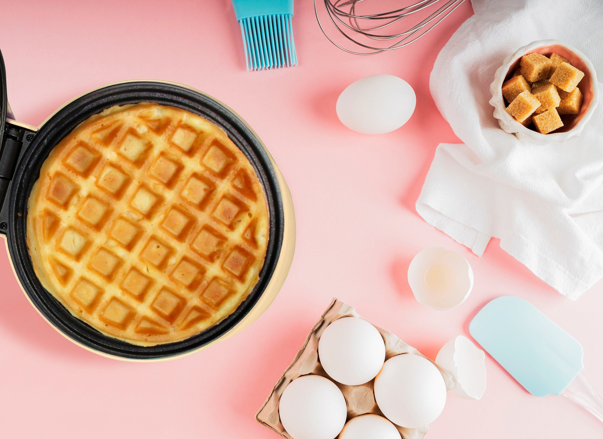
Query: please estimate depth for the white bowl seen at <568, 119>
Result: 33.3 centimeters
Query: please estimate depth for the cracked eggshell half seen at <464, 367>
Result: 33.4 centimeters
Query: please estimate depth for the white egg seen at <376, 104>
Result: 32.9 centimeters
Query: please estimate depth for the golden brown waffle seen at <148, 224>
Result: 30.0 centimeters
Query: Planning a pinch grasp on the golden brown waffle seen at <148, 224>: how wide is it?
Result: 15.6 centimeters
